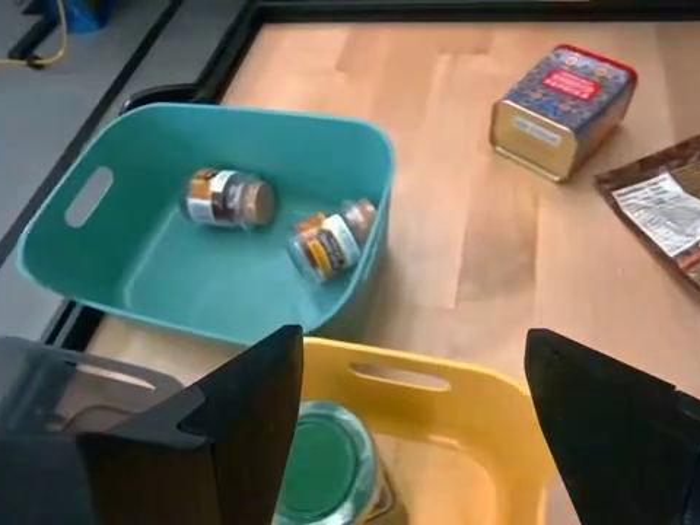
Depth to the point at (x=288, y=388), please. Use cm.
9.0
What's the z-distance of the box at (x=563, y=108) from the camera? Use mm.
313
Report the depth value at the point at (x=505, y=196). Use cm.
34.2
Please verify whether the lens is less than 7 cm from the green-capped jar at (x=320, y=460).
nope
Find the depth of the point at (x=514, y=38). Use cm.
43.5
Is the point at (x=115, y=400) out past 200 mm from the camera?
yep
